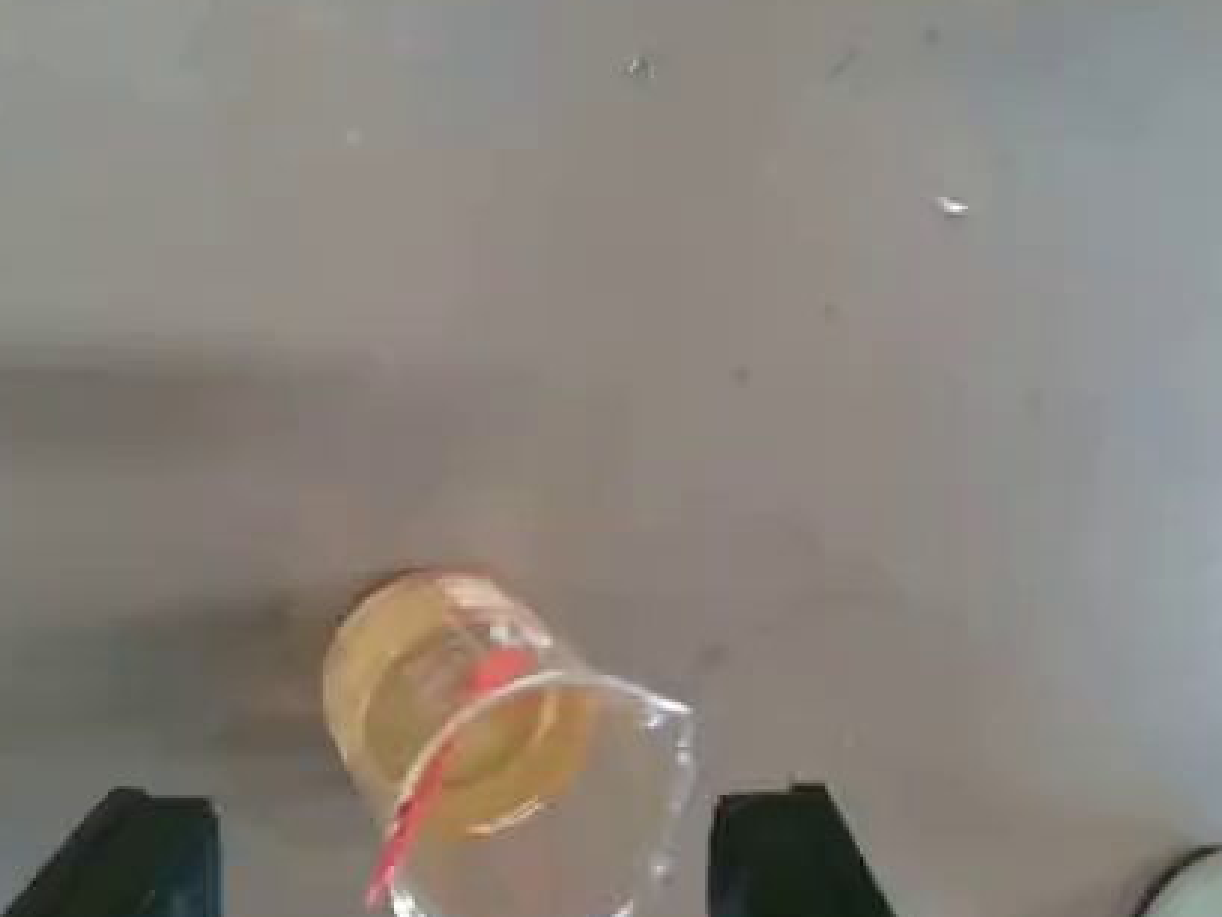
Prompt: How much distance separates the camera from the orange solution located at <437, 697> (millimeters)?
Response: Approximately 285mm.

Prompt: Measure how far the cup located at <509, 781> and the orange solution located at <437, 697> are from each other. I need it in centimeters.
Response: Approximately 5.9cm.

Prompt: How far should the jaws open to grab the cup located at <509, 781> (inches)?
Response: Approximately 3.0in.

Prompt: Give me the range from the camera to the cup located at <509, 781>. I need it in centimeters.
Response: Approximately 33.1cm.

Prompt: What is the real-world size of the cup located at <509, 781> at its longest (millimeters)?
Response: Approximately 110mm.

